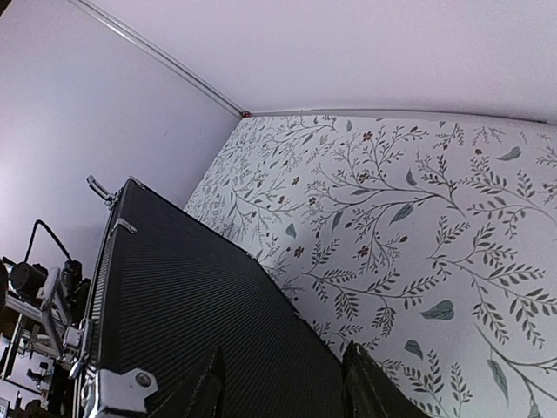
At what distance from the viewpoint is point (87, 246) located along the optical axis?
33.69 inches

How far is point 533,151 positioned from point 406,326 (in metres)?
0.210

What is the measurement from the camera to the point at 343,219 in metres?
0.372

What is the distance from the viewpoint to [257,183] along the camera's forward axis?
60.9 cm

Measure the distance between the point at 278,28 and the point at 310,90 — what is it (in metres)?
0.159

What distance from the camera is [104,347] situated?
0.098 metres

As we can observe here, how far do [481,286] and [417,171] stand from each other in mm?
157

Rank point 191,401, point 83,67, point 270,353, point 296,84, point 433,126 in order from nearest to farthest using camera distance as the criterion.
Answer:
point 191,401, point 270,353, point 433,126, point 296,84, point 83,67

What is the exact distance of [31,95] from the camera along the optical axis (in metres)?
0.644

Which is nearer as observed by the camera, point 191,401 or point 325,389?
point 191,401

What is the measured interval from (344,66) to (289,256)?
28.3cm

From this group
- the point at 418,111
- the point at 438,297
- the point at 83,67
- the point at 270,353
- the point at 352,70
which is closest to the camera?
the point at 270,353

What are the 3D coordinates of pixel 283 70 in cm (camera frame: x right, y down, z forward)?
(0.6, -25.5, 51.4)

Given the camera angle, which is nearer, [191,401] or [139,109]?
[191,401]

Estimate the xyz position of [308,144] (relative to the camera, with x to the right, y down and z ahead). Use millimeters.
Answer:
(52, -114, 533)

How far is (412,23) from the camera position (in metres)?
0.235

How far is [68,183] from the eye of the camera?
2.554ft

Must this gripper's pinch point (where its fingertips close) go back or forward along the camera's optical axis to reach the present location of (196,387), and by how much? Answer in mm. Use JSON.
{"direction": "back", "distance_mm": 27}

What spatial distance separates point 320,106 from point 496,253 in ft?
1.457

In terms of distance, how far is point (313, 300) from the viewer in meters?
0.341

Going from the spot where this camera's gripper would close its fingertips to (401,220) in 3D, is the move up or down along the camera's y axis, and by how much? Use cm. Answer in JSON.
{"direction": "up", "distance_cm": 3.8}

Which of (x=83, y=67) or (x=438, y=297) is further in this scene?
(x=83, y=67)

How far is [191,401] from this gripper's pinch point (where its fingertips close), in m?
0.040

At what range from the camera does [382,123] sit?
0.405m

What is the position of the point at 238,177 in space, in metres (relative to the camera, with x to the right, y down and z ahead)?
(-0.100, -0.072, 0.701)

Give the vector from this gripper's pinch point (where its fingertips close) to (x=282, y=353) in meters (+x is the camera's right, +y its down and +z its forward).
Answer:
(0.000, 0.062, 0.120)

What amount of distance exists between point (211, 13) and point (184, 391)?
54.6 centimetres
